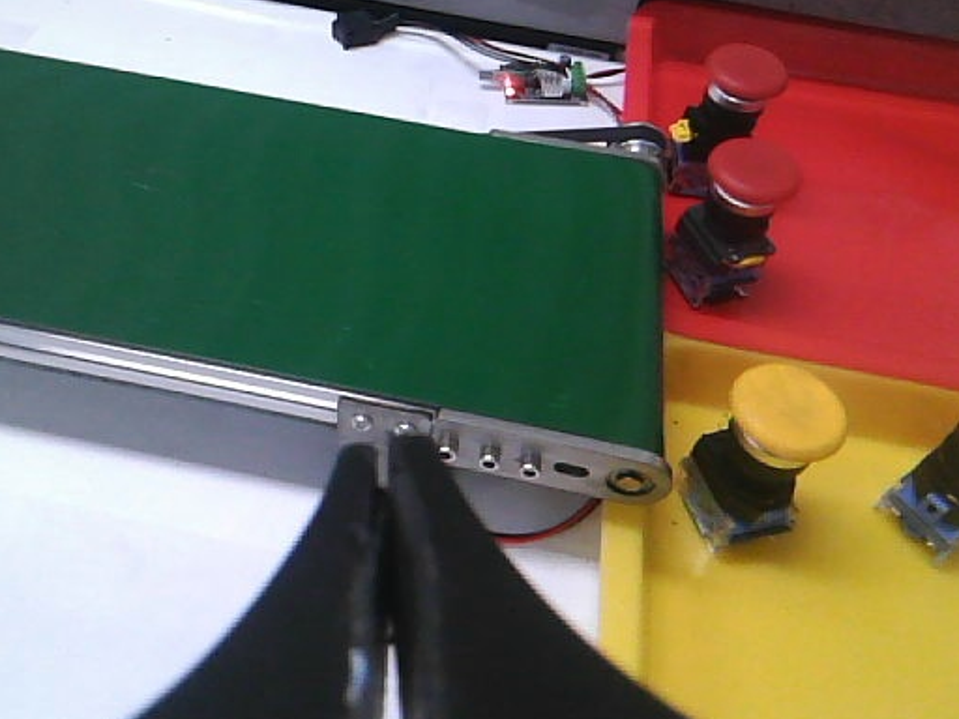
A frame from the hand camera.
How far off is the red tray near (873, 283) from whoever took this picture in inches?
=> ~17.7 inches
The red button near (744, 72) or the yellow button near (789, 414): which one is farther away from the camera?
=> The red button
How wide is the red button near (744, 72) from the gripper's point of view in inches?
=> ~1.4 inches
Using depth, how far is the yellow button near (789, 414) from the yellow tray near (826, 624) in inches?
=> ~3.6 inches
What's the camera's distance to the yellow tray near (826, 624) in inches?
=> ~13.3 inches
